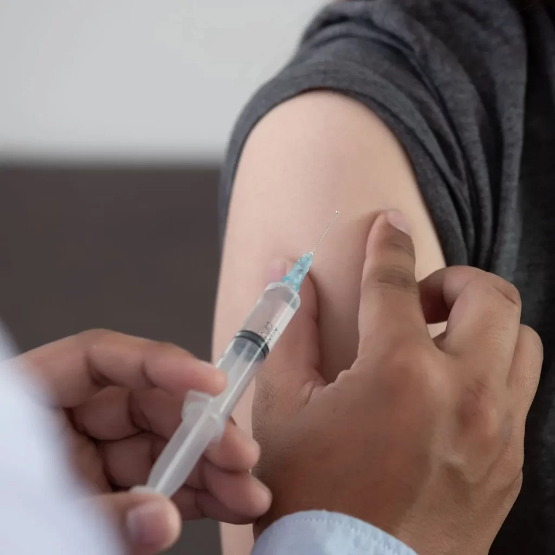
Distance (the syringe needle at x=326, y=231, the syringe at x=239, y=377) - 7.3 cm.
